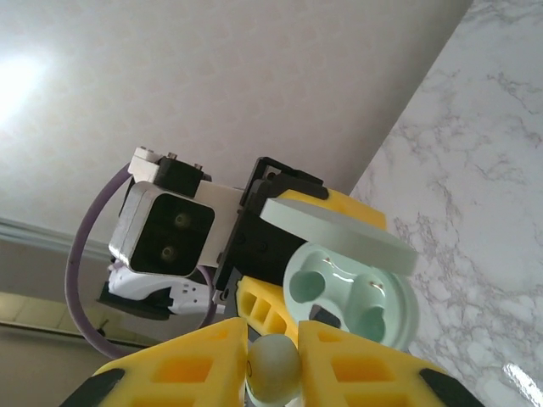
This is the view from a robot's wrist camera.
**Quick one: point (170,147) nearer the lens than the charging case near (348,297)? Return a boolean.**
false

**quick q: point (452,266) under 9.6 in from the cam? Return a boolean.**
false

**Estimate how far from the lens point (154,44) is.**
roughly 57.7 cm

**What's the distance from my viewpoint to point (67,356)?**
roughly 278.4 cm

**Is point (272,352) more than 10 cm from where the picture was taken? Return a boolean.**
false

